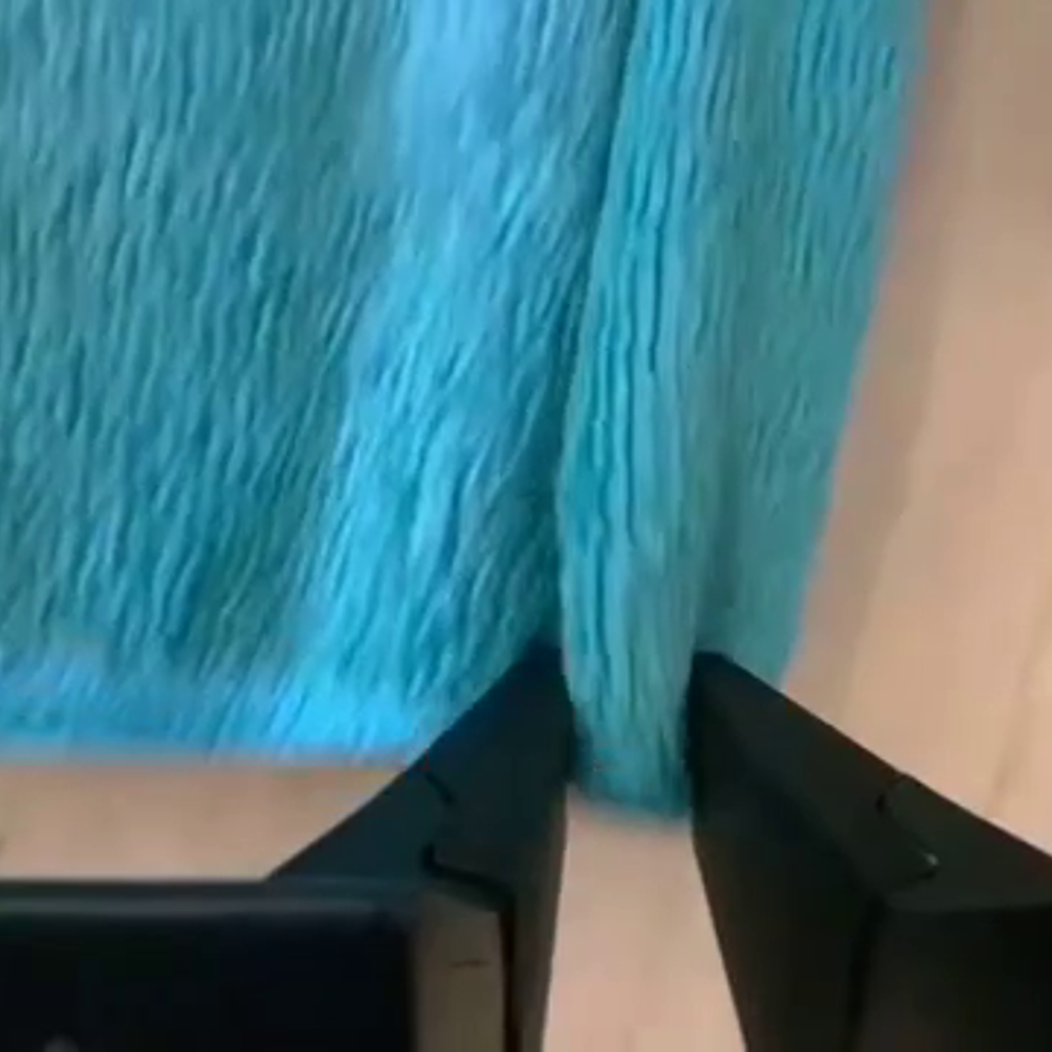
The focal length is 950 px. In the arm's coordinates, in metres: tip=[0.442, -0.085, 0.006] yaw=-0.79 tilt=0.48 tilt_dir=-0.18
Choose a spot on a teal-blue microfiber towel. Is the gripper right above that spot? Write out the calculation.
Teal-blue microfiber towel: pixel (238, 349)
Where the gripper would land: (641, 698)
Error right in the image: about -0.042 m
Error up in the image: about 0.040 m
Image right, in the arm's axes = (cos(yaw), sin(yaw)) = (cos(-0.79), sin(-0.79)) = (0.704, -0.710)
Image up, in the arm's axes = (-sin(yaw), cos(yaw)) = (0.710, 0.704)
Move = error right * image right + error up * image up = -0.042 * (0.704, -0.710) + 0.040 * (0.710, 0.704) = (-0.001, 0.058) m
Target = tip + move = (0.442, -0.085) + (-0.001, 0.058) = (0.441, -0.027) m
Distance to move = sqrt((-0.001)^2 + 0.058^2) = 0.058 m
Lined up (within 0.02 m)? 0.058 >= 0.02, so no
